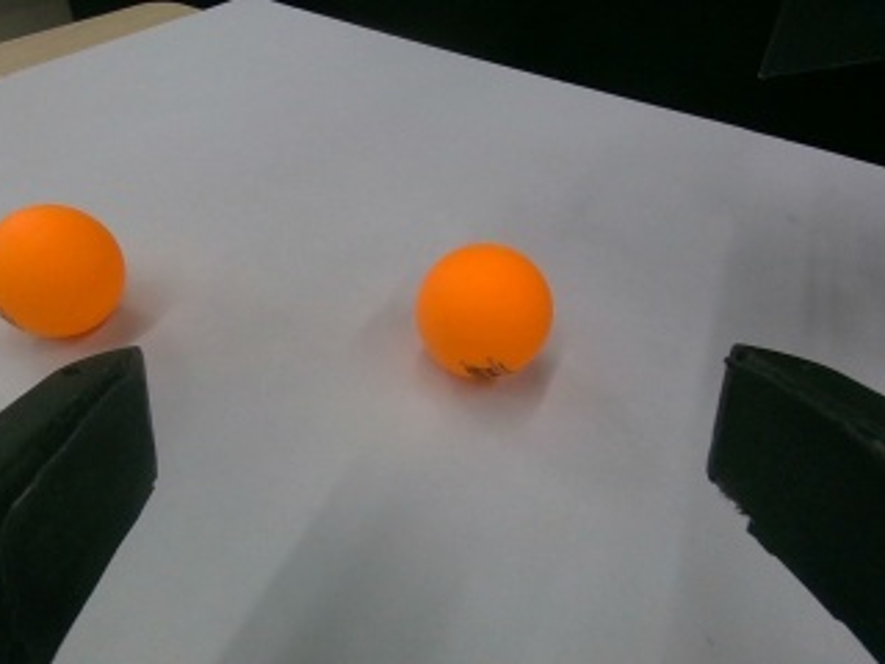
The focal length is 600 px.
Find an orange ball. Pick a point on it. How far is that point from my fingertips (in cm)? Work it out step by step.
Where the fingertips would meet: at (419, 372), depth: about 11.4 cm
Orange ball: at (51, 272), depth: about 16.8 cm
Ahead = object depth - fingertip depth = 16.8 - 11.4 = 5.4 cm
Right of the fingertips: about -9.9 cm
Down from the fingertips: about -2.4 cm
Distance = sqrt(ahead^2 + right^2 + down^2) = sqrt(5.4^2 + (-9.9)^2 + (-2.4)^2) = 11.5 cm
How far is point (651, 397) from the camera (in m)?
0.187
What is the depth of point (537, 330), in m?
0.167
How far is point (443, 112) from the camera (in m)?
0.325
